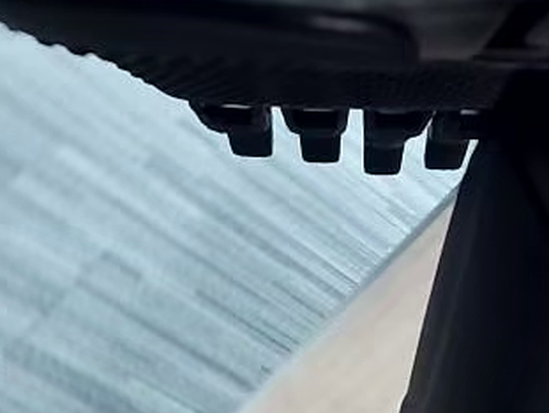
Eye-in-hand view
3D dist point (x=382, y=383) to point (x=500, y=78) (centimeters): 10.2
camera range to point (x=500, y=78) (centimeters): 5.4
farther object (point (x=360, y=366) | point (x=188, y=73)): point (x=360, y=366)
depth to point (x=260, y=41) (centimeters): 5.5
